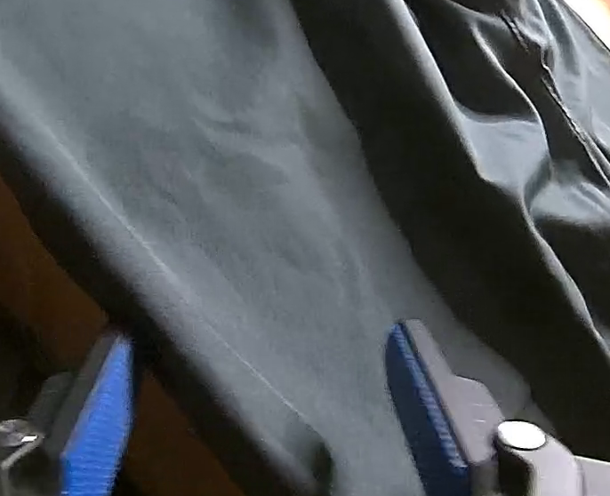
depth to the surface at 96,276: 11 cm
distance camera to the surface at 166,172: 14 cm
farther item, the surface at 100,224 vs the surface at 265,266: the surface at 265,266
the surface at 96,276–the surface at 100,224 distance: 1 cm
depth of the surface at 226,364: 11 cm
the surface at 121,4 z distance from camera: 16 cm
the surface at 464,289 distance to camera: 17 cm
